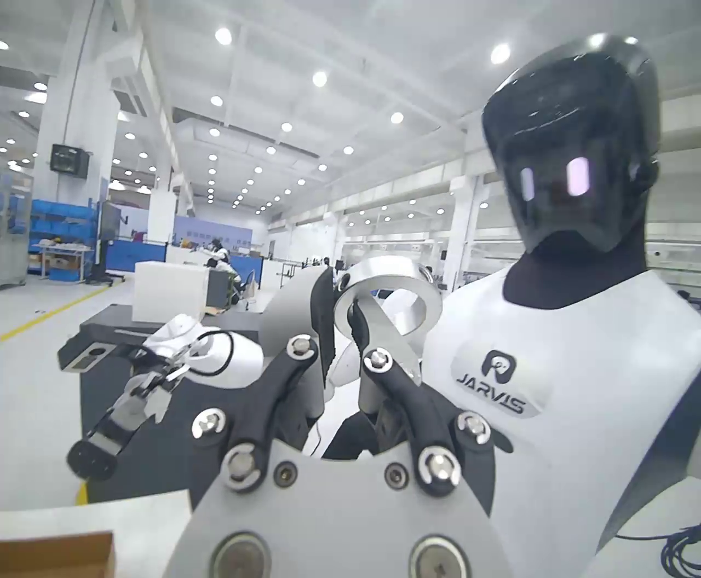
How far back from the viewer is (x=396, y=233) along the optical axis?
7.787 meters

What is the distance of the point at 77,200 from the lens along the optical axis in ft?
14.183

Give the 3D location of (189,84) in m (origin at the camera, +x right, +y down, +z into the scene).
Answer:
(-3.041, -4.173, 4.940)

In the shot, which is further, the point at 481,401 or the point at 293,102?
the point at 293,102

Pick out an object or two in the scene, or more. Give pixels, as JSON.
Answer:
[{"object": "metal ring", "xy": [392, 272]}]

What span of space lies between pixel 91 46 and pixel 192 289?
5771 millimetres

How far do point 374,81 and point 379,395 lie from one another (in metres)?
5.542

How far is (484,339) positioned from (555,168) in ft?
0.649

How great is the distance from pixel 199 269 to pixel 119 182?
27.199 feet

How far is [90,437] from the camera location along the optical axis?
0.981 feet

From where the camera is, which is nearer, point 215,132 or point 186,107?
point 186,107

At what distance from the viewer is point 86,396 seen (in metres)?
0.931

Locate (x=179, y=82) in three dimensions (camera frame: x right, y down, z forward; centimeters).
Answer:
(-324.3, -421.3, 492.5)

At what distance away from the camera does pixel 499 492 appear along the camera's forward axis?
26.7 centimetres

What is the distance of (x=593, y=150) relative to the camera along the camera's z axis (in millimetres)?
234

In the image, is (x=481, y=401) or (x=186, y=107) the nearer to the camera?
(x=481, y=401)

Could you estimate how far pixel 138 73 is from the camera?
159.98 inches

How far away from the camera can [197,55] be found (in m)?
4.228
